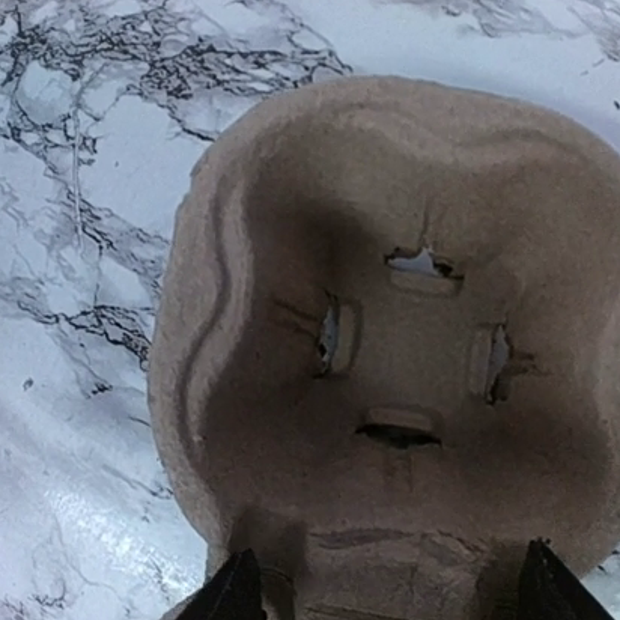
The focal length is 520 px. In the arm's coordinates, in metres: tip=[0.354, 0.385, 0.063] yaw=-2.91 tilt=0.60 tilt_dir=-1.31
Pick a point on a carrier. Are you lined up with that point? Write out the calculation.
Carrier: at (413, 259)
Going straight down, the gripper lands at: (390, 578)
Offset right in the picture ≈ 0.006 m
Offset up in the picture ≈ 0.072 m
Picture right, in the arm's axes = (cos(yaw), sin(yaw)) = (cos(-2.91), sin(-2.91)) = (-0.973, -0.230)
Picture up, in the arm's axes = (-sin(yaw), cos(yaw)) = (0.230, -0.973)
Move = offset right × picture right + offset up × picture up = 0.006 × (-0.973, -0.230) + 0.072 × (0.230, -0.973) = (0.011, -0.071) m
New position = tip + move = (0.354, 0.385) + (0.011, -0.071) = (0.365, 0.314) m
Length of the move = √(0.011² + (-0.071)²) = 0.072 m
Lined up (within 0.02 m)? 0.072 ≥ 0.02, so no
